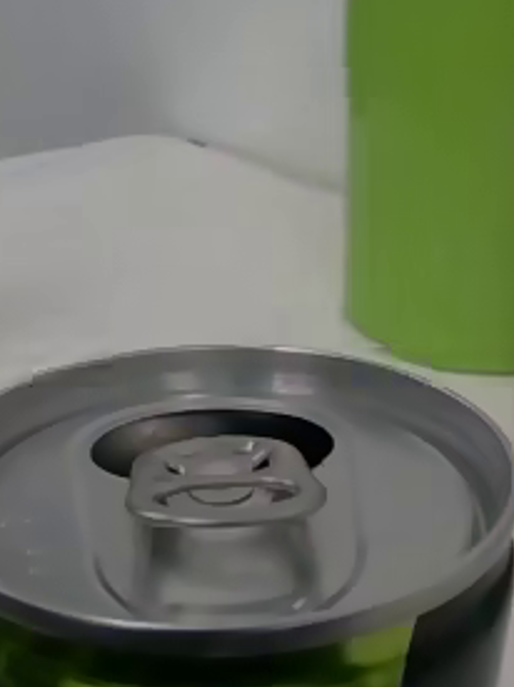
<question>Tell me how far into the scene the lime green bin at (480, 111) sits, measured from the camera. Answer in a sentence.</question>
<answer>The lime green bin at (480, 111) sits about 43.0 cm away.</answer>
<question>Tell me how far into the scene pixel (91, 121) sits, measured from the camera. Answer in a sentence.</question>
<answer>Pixel (91, 121) sits about 111.4 cm away.</answer>
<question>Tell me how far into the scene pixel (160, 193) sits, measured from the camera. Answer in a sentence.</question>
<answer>Pixel (160, 193) sits about 77.9 cm away.</answer>
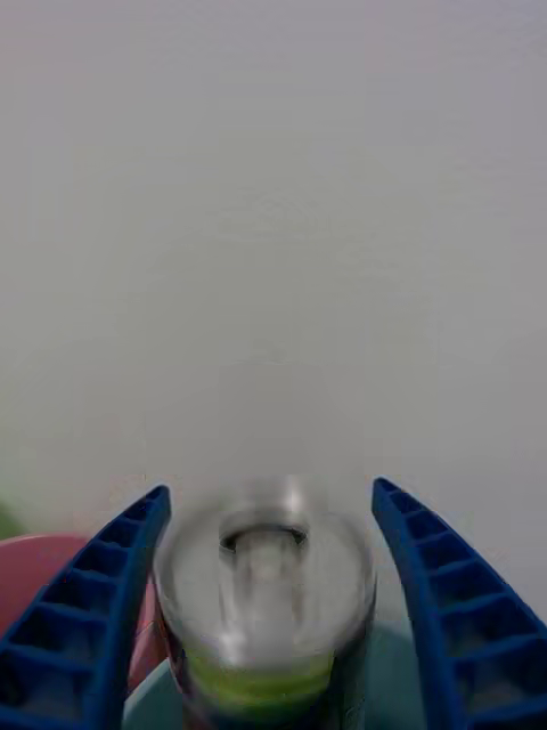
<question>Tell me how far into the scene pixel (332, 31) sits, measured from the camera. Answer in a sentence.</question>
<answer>Pixel (332, 31) sits about 16.3 cm away.</answer>
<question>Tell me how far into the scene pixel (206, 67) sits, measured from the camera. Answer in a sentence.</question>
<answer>Pixel (206, 67) sits about 18.5 cm away.</answer>
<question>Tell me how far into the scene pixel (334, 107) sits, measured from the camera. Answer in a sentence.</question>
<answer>Pixel (334, 107) sits about 16.8 cm away.</answer>
